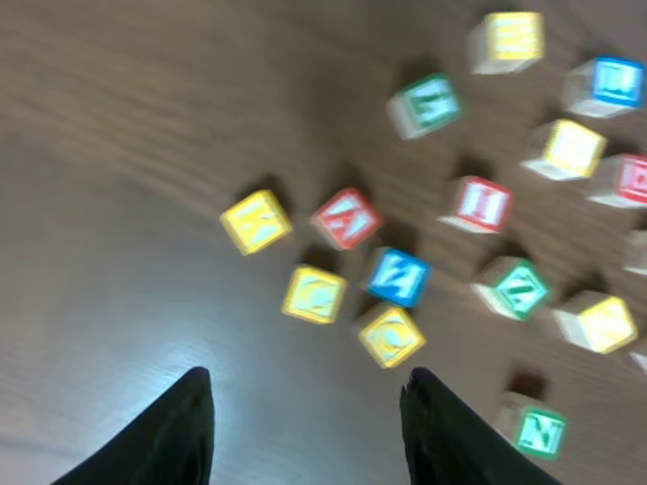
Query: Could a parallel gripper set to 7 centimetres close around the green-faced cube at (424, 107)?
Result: yep
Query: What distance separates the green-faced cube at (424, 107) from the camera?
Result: approximately 29 centimetres
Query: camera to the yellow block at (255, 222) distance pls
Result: approximately 29 centimetres
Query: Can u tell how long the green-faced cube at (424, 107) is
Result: approximately 4 centimetres
